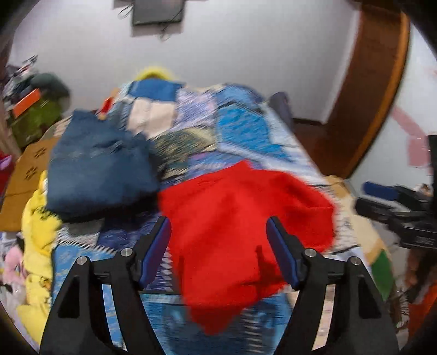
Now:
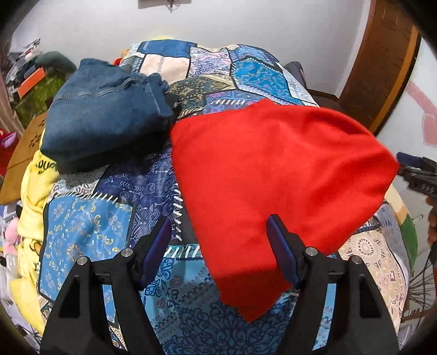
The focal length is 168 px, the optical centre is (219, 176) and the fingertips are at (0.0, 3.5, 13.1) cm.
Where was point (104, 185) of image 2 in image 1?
[104, 239]
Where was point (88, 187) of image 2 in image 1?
[89, 238]
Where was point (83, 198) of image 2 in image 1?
[86, 249]
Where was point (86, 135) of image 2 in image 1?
[83, 202]
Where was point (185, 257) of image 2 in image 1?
[173, 303]
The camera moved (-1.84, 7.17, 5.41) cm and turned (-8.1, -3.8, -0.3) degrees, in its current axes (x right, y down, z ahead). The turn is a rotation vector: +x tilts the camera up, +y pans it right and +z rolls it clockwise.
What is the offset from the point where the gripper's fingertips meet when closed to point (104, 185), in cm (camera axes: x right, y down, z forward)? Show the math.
Same point in image 1: (104, 239)
Lens distortion: too large to triangulate
Estimated depth ~ 24.2 cm
Right of the camera ~ -19.9 cm
Down from the camera ~ 1.6 cm
From the fingertips = (right, down, depth) - fingertips = (-19.9, 1.6, 24.2) - (0.0, 3.5, 13.1) = (-19.9, -1.9, 11.1) cm
If I closed now, would that point be between the fingertips? no
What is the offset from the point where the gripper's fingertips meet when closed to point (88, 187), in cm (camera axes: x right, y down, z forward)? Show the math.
Same point in image 1: (89, 238)
Lens distortion: too large to triangulate
Estimated depth ~ 23.7 cm
Right of the camera ~ -23.8 cm
Down from the camera ~ 2.1 cm
From the fingertips = (right, down, depth) - fingertips = (-23.8, 2.1, 23.7) - (0.0, 3.5, 13.1) = (-23.8, -1.4, 10.6) cm
If I closed now, would that point be between the fingertips? no
